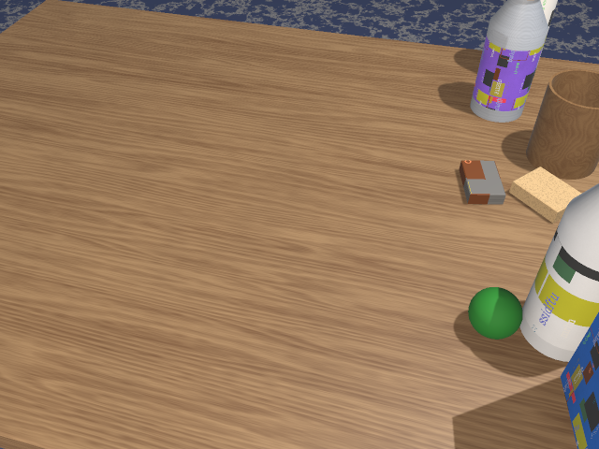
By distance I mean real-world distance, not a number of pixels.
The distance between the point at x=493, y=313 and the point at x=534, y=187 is 7.2 inches.
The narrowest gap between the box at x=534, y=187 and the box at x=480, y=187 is 0.4 inches.
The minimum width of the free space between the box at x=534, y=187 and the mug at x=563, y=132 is 0.5 inches.
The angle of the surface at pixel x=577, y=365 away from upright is 0°.
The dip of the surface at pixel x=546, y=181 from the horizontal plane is 0°.
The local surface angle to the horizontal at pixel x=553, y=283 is 90°.
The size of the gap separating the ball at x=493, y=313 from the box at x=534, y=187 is 4.9 inches.
